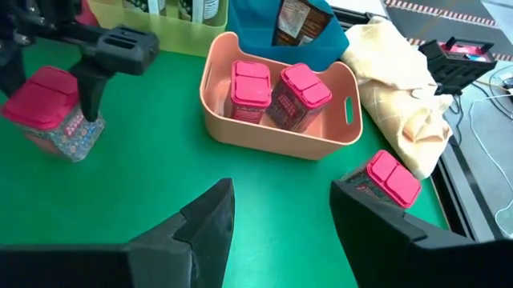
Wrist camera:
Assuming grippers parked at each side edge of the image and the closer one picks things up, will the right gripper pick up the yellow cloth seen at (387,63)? yes
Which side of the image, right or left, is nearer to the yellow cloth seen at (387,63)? right
